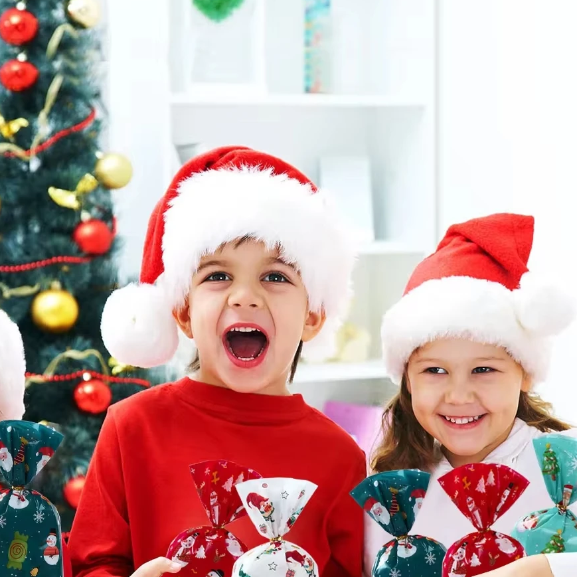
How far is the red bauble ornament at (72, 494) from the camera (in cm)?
256.8
